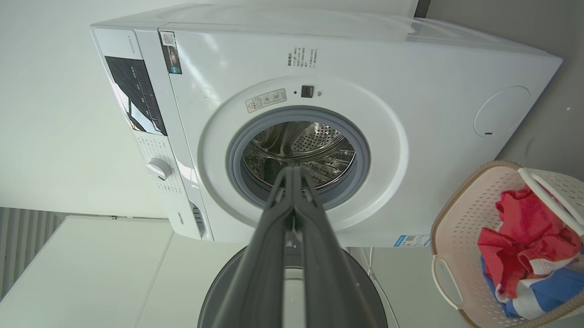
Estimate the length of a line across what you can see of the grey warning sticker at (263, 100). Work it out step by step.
Real size ≈ 8.0 cm
Edges: (246, 106), (285, 93)
Size in pixels = √((285 − 246)² + (106 − 93)²) = 41 px
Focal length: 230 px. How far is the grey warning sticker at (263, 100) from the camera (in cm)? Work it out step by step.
Depth = focal length × real size ÷ size in pixels = 230 × 8.0 ÷ 41 = 44.9 cm
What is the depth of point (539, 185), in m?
0.308
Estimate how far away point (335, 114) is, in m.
0.458
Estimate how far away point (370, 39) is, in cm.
35.2
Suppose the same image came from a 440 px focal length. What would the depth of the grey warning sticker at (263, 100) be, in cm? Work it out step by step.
Depth = focal length × real size ÷ size in pixels = 440 × 8.0 ÷ 41 = 85.9 cm
